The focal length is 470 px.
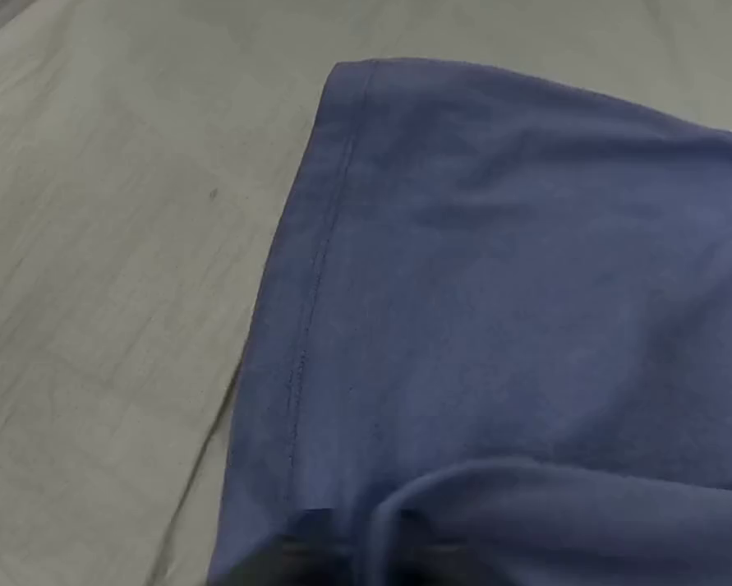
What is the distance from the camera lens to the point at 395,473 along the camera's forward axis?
0.12 metres

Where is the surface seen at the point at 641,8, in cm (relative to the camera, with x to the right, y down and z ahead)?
(23.3, -24.4, 30.7)

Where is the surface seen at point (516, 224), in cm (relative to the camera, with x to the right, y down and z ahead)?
(5.5, -2.5, 16.6)

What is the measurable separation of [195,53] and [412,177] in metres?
0.16

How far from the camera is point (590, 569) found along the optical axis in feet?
0.35

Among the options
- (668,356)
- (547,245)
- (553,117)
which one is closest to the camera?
(668,356)

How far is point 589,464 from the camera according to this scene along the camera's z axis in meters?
0.12

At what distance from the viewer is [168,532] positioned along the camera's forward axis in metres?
0.11

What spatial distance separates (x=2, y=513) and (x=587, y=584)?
179 millimetres

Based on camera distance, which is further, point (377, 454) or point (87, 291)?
point (87, 291)

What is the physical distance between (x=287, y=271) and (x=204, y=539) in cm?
8.8

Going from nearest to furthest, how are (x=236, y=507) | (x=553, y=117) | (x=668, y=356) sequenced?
(x=236, y=507)
(x=668, y=356)
(x=553, y=117)

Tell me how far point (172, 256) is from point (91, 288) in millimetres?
33

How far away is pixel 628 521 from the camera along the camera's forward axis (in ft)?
0.35

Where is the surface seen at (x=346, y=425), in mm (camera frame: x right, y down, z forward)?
(-5, 37, 126)

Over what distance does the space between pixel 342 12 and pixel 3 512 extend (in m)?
0.31

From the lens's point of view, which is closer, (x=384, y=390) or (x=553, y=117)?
(x=384, y=390)

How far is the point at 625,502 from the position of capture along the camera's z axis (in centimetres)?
11.1

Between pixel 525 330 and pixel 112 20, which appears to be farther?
pixel 112 20

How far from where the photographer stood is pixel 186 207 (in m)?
0.17

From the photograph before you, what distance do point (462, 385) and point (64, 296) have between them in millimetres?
143

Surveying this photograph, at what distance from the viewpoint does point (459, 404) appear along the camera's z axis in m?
0.13

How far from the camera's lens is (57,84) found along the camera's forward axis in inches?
9.13
